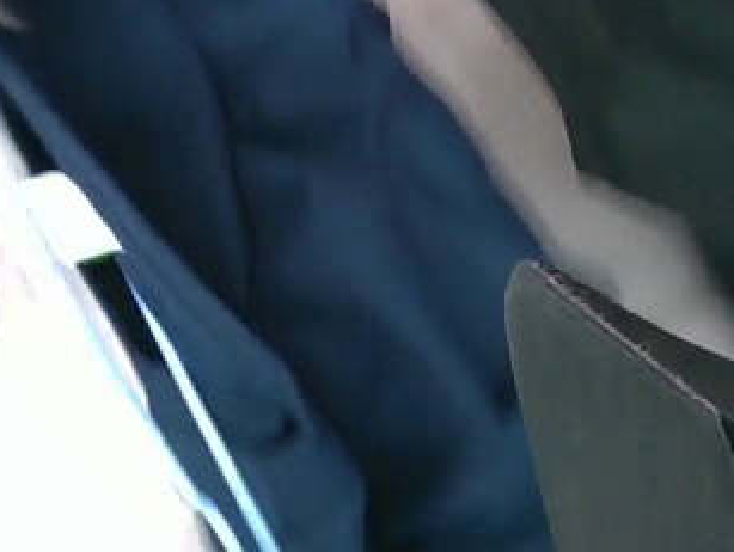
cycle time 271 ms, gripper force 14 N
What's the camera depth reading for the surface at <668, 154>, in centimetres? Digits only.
19.5
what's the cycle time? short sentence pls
The cycle time is 271 ms.
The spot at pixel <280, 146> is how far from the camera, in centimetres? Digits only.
31.9
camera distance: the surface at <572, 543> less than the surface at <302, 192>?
yes
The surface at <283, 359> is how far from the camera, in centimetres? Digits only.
29.8
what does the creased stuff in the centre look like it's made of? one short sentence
It looks like it's made of fabric.
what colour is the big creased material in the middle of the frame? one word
Blue
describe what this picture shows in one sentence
A blurry close-up of creased dark blue material, with a bright white area at the left, a pale strip at the upper right and a dark grey-green flat piece at the lower right.
